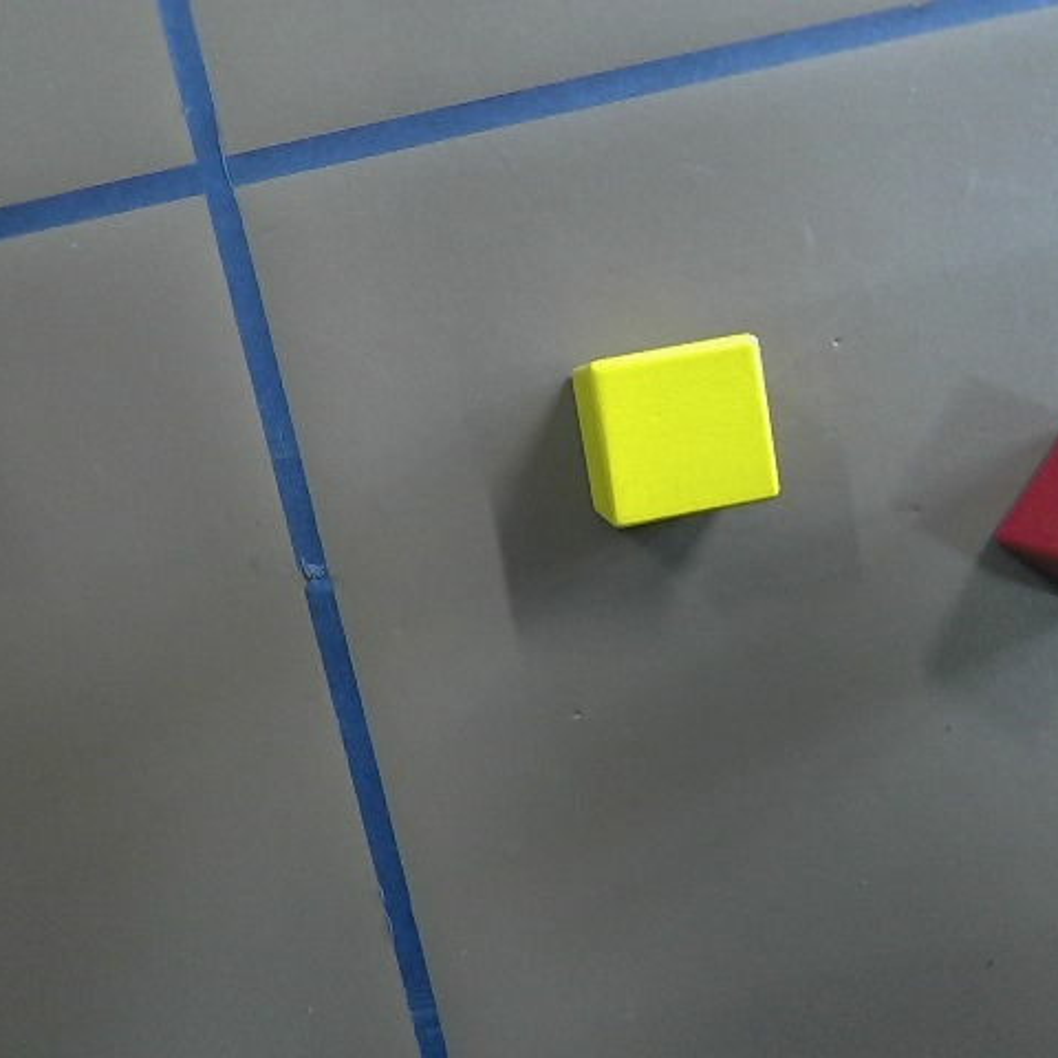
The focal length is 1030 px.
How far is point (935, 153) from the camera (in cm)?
33.7
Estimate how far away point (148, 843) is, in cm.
35.5
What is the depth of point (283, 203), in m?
0.332
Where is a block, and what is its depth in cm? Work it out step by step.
Position in the image: (677, 439)
Opposite edges: (663, 350), (691, 512)
Size in pixels = √((691 - 663)² + (512 - 350)²) = 164 px
Physical size ≈ 4.8 cm
Depth = focal length · physical size / size in pixels = 1030 · 4.8 / 164 = 30.1 cm
